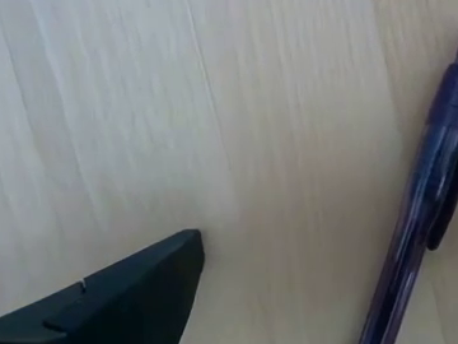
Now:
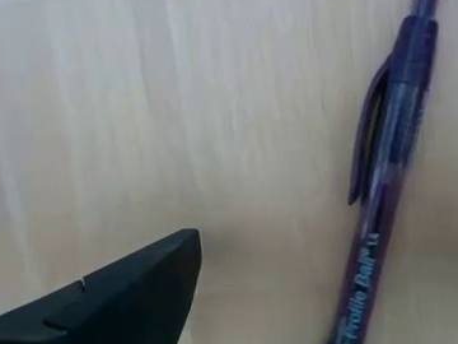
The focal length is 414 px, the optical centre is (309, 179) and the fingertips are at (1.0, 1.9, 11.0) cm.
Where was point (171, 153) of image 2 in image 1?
[63, 190]
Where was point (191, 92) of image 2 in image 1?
[80, 127]
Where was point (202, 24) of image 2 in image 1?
[84, 56]
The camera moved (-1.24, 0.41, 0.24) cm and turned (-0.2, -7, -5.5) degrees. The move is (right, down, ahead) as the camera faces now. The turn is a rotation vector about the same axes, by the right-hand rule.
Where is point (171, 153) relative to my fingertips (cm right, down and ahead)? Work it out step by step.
Match in image 1: (63, 190)
Lens distortion: small
Without the rotation = (63, 190) rotated by (0.2, 7, 5.5) degrees = (127, 168)
Disparity in x = 127 − 171 = -44 px
Pixels from centre = 127 − 309 = -182 px
Depth = (focal length × move right − pixels from centre × move ahead) / disparity = (414 × (-1.24) − (-182) × 0.24) / (-44) = (-513.36 − (-43.68)) / (-44) = -469.68 / (-44) = 10.7 cm
Right of the camera = (x − centre x) × depth / focal length = (171 − 309) × 10.7 / 414 = -3.6 cm
Down from the camera = (y − centre y) × depth / focal length = (153 − 179) × 10.7 / 414 = -0.7 cm
From the fingertips = (right, down, depth) − fingertips = (-3.6, -0.7, 10.7) − (1.0, 1.9, 11.0) = (-4.6, -2.6, -0.3) cm
Between the fingers? no
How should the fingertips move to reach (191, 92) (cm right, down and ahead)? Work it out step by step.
Match in image 1: (80, 127)
Lens distortion: small
Without the rotation = (80, 127) rotated by (0.2, 7, 5.5) degrees = (148, 110)
Disparity in x = 148 − 191 = -43 px
Pixels from centre = 148 − 309 = -161 px
Depth = (focal length × move right − pixels from centre × move ahead) / disparity = (414 × (-1.24) − (-161) × 0.24) / (-43) = (-513.36 − (-38.64)) / (-43) = -474.72 / (-43) = 11.0 cm
Right of the camera = (x − centre x) × depth / focal length = (191 − 309) × 11.0 / 414 = -3.1 cm
Down from the camera = (y − centre y) × depth / focal length = (92 − 179) × 11.0 / 414 = -2.3 cm
From the fingertips = (right, down, depth) − fingertips = (-3.1, -2.3, 11.0) − (1.0, 1.9, 11.0) = (-4.1, -4.2, 0.0) cm
Between the fingers? no
